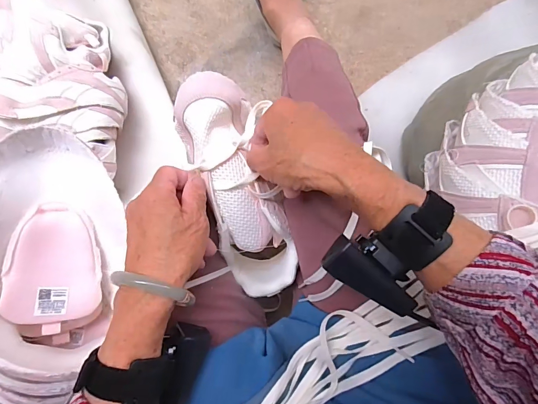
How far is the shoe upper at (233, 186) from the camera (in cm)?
37.6
